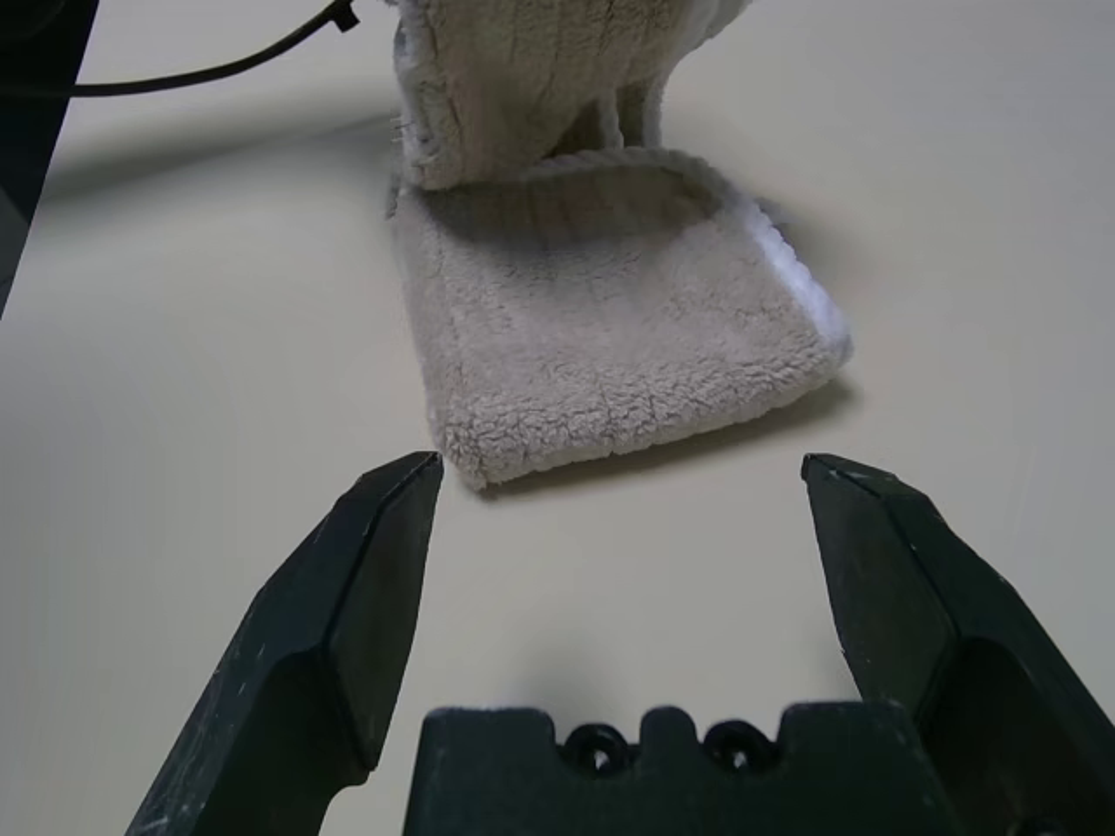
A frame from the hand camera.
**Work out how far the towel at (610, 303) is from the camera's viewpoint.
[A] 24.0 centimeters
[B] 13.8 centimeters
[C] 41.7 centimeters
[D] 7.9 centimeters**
[A]

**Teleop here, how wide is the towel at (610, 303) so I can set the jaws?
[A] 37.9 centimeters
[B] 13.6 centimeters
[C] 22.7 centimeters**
[B]

